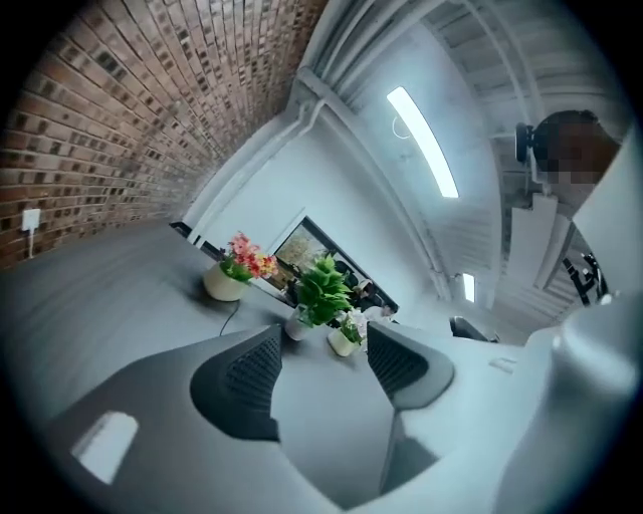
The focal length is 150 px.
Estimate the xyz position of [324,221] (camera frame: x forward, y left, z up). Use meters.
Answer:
(2.452, -0.024, 0.528)

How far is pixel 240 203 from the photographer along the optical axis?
187.6 centimetres

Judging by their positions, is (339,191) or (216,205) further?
(339,191)

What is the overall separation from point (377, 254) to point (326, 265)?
9.154ft

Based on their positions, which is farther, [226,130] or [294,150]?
[294,150]

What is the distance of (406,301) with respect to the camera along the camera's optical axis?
4016mm

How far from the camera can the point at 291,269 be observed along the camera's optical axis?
269.1 cm

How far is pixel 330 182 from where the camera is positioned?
2277 millimetres

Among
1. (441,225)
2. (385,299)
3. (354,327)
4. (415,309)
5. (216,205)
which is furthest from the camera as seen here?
(415,309)

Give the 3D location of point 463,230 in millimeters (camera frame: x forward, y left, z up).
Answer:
(1943, -2310, 379)

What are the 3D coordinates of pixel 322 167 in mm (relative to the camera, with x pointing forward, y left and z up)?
(2153, 8, 1333)

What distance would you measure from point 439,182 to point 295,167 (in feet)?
6.048

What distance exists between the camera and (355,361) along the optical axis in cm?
64.0

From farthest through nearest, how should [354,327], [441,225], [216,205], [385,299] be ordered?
[385,299], [441,225], [216,205], [354,327]

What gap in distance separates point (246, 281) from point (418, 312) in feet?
16.164

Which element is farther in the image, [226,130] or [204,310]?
[226,130]

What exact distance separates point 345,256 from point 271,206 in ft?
5.318

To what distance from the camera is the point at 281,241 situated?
2272mm

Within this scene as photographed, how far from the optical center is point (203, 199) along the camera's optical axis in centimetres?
173.2

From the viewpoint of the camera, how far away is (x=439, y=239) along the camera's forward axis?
256.6 cm

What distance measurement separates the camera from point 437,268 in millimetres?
3087

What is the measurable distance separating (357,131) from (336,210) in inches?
48.36

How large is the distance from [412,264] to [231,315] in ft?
13.666
